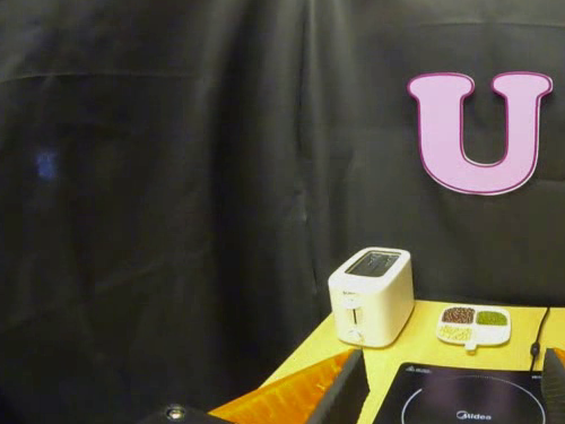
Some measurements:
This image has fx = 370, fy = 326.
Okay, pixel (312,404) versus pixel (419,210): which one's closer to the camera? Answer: Pixel (312,404)
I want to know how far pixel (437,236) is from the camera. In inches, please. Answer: 28.8 inches
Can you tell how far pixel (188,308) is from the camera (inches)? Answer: 26.8 inches
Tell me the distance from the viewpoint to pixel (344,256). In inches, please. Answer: 35.7 inches
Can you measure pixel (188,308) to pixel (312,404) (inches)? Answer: 24.8 inches
